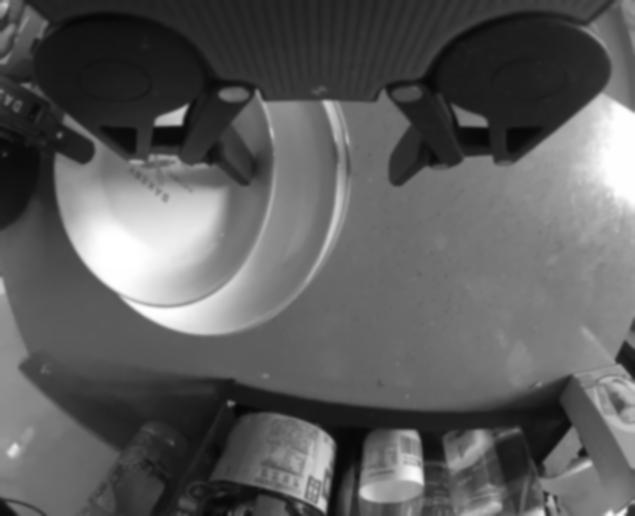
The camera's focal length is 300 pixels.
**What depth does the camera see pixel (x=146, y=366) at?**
277mm

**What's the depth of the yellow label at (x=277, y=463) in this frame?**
174mm

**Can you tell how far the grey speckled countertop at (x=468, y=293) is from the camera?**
194mm

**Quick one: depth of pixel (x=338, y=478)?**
204mm

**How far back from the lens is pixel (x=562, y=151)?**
150mm

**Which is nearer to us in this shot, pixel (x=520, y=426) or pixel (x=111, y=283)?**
Pixel (x=111, y=283)

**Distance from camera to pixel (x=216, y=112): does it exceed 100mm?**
No

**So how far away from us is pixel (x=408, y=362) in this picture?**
218mm

